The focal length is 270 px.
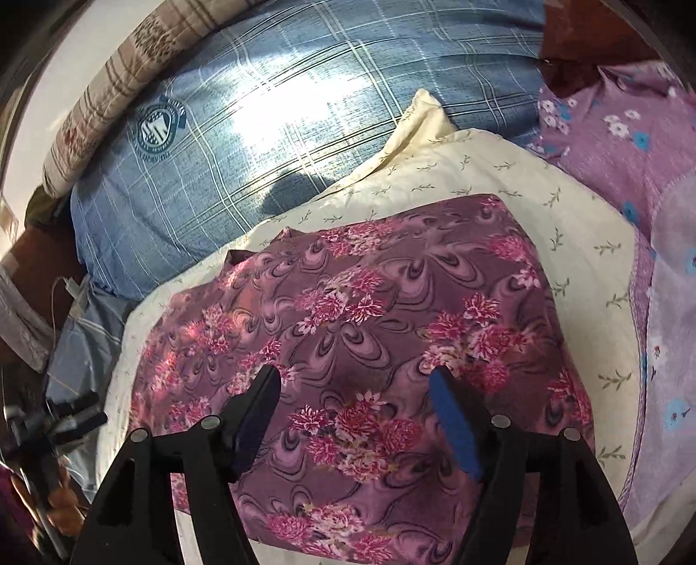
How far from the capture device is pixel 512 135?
0.326m

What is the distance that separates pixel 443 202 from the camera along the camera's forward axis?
0.231 meters

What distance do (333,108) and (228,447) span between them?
43.9 centimetres

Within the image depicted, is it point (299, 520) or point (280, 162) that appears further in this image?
point (280, 162)

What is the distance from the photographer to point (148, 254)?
472mm

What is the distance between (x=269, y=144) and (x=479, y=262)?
38.0 cm

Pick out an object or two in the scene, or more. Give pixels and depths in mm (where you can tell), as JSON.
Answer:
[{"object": "cream leaf-print pillow", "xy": [579, 244]}, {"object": "lilac flowered fabric", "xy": [631, 144]}, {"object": "blue plaid pillow", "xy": [261, 131], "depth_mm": 363}, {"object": "blue plaid bedsheet", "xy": [305, 109], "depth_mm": 343}, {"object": "folded purple floral garment", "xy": [370, 313], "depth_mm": 186}]

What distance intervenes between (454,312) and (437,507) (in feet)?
0.394

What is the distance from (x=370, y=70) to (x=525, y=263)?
37.1 cm

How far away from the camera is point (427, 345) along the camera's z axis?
157 millimetres

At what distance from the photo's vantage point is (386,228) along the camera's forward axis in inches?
9.43

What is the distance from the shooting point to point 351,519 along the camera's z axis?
0.397 ft

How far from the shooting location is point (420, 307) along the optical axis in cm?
17.3

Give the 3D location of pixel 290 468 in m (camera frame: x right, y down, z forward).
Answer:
(-0.040, 0.117, 0.152)

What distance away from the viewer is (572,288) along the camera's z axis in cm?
15.1

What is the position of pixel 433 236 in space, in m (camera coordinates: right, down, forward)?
(0.068, -0.049, 0.204)

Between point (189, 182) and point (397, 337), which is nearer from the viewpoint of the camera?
point (397, 337)

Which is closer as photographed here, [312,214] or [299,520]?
[299,520]
